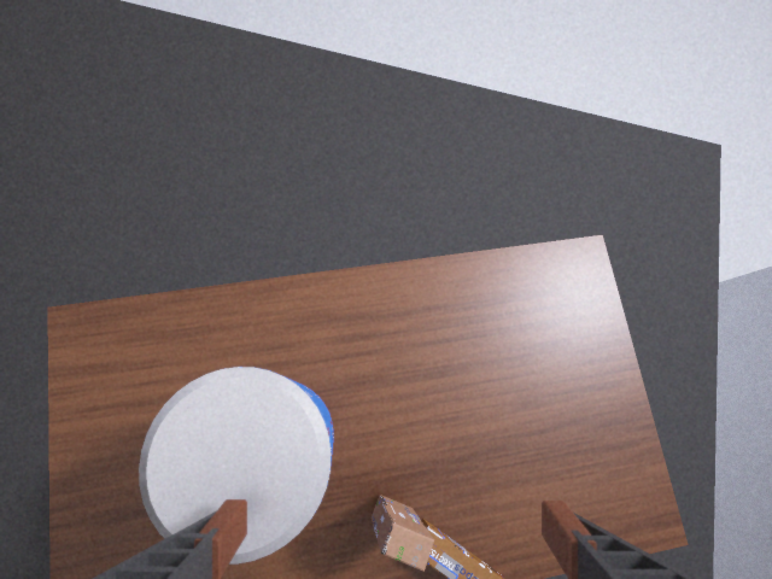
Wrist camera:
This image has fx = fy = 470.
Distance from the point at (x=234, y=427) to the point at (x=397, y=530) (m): 0.097
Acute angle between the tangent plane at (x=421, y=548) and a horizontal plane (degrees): 0
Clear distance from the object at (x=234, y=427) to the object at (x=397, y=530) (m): 0.037
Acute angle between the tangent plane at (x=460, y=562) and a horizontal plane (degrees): 0
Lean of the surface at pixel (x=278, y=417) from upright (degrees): 90
